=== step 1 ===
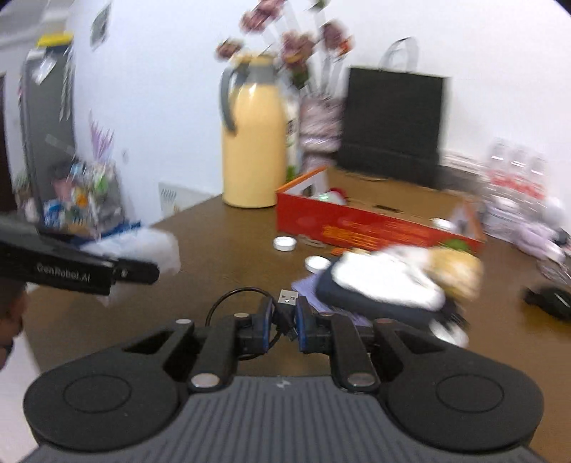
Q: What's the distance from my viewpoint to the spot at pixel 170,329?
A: It's about 7.9 cm away.
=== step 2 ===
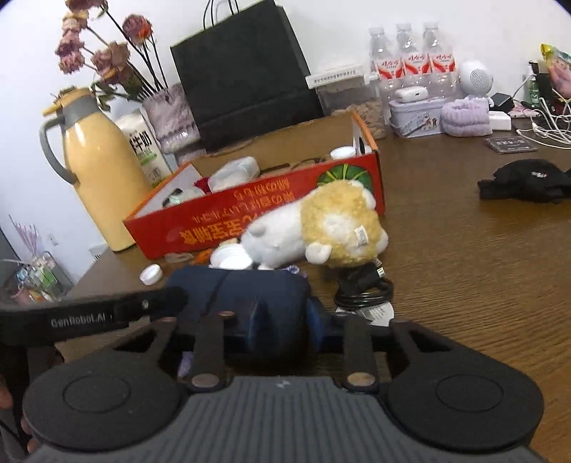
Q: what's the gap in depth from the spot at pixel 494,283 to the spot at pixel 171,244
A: About 17.2 cm further away.
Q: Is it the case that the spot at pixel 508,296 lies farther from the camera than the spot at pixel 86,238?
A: no
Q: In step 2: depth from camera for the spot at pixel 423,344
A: Roughly 7.3 cm.
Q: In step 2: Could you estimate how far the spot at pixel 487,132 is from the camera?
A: The camera is 33.1 cm from the spot at pixel 487,132.
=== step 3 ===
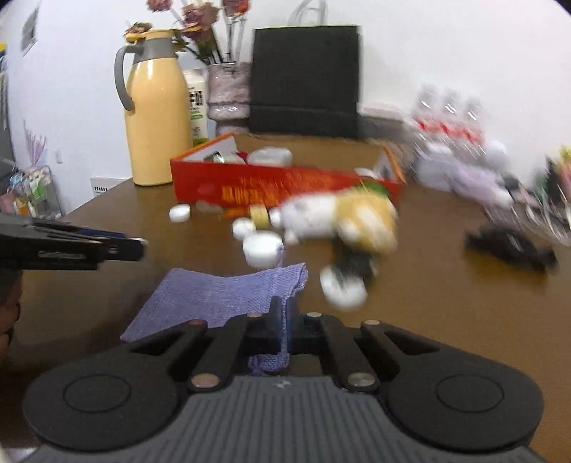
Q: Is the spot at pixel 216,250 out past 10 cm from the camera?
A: yes
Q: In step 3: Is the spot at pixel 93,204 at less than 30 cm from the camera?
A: no
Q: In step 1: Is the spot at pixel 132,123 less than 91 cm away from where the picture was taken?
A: no
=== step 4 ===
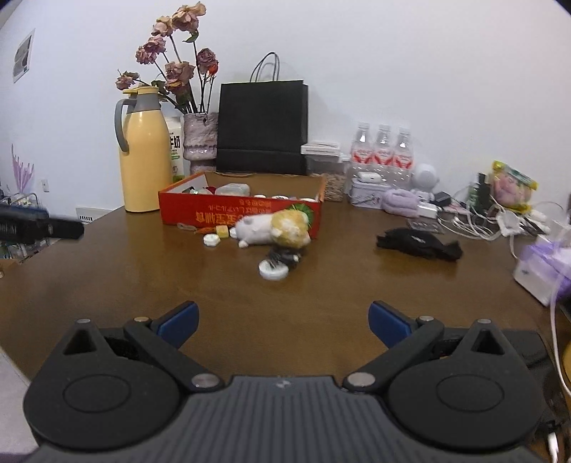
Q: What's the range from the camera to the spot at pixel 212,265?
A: Estimated at 37.9 cm.
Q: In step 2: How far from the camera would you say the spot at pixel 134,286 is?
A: Looks like 30.9 cm.
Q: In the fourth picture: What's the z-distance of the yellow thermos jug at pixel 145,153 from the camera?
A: That's 53.2 cm.
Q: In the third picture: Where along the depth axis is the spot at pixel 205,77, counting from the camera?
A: Roughly 53.9 cm.
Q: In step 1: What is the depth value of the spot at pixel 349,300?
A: It's 26.4 cm away.
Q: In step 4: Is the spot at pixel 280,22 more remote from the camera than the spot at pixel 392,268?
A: yes
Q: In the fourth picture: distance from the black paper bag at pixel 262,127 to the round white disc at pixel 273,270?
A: About 46.6 cm, straight-line.
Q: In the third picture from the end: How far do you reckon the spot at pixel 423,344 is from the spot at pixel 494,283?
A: 13.2 cm
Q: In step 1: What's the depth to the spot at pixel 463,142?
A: 53.5 cm, roughly.
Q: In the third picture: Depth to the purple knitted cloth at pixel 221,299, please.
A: 19.2 cm from the camera.
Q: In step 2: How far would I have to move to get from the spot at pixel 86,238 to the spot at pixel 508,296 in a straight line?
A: About 142.2 cm.
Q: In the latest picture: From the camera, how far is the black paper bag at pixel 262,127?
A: The black paper bag at pixel 262,127 sits about 66.9 cm away.
